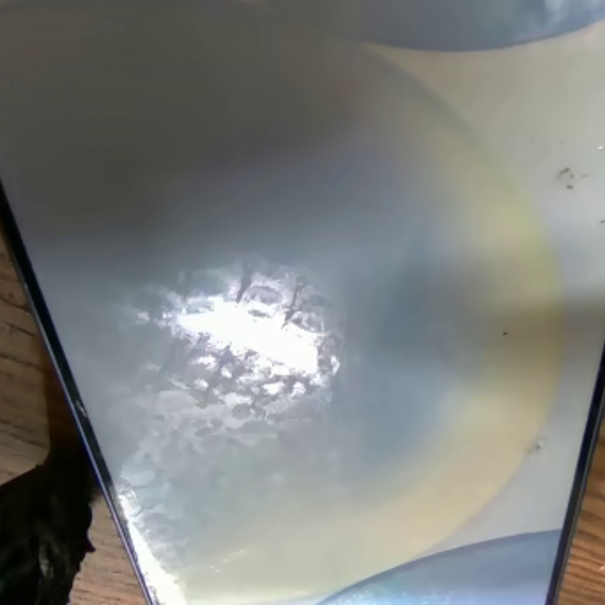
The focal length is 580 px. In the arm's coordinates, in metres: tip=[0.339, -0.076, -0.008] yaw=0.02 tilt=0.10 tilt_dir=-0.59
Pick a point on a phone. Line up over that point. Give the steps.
Phone: pixel (319, 160)
Where the gripper would land: (356, 486)
Gap right in the image: about -0.005 m
Gap up in the image: about 0.056 m
Image right, in the arm's axes = (cos(yaw), sin(yaw)) = (cos(0.02), sin(0.02)) = (1.000, 0.020)
Image up, in the arm's axes = (-sin(yaw), cos(yaw)) = (-0.020, 1.000)
Move = gap right * image right + gap up * image up = -0.005 * (1.000, 0.020) + 0.056 * (-0.020, 1.000) = (-0.006, 0.056) m
Goal = tip + move = (0.339, -0.076) + (-0.006, 0.056) = (0.333, -0.020) m
Length of the move = sqrt((-0.006)^2 + 0.056^2) = 0.056 m
Already lined up (within 0.02 m)? 0.056 >= 0.02, so no
